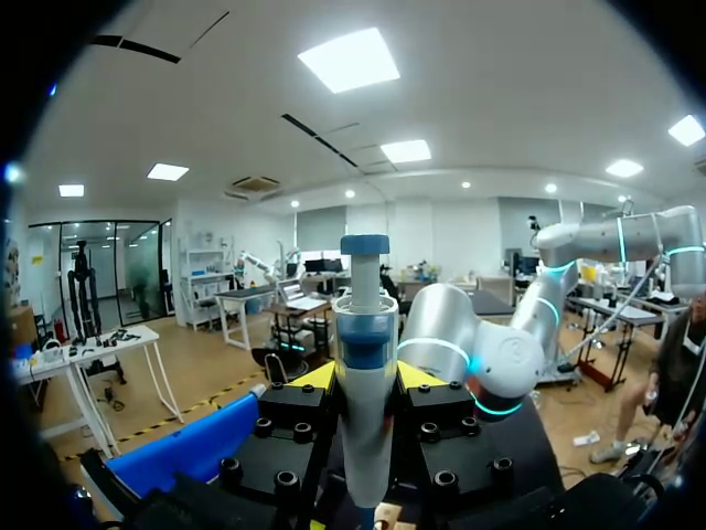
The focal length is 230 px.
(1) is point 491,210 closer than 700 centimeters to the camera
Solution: yes
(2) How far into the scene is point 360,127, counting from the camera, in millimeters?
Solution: around 2235 millimeters
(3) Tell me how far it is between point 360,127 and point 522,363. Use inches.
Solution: around 105.7 inches
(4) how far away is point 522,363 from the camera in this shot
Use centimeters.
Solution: around 22.0 centimeters
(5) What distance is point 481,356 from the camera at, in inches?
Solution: around 10.2 inches
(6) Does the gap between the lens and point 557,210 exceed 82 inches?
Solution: yes
